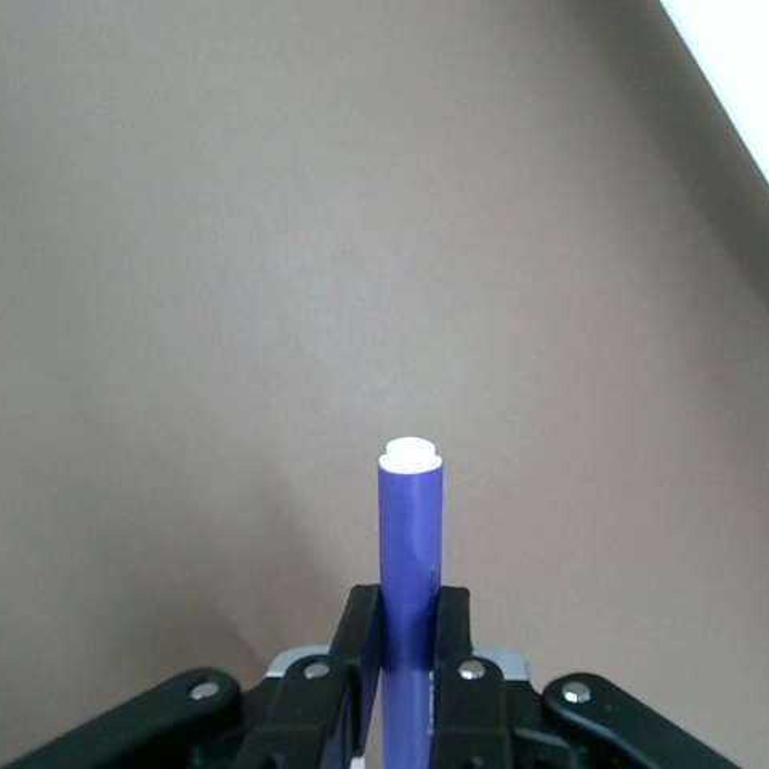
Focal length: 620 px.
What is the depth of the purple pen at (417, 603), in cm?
15.2
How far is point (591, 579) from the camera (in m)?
0.397
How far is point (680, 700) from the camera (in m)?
0.405
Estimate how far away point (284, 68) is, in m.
0.375
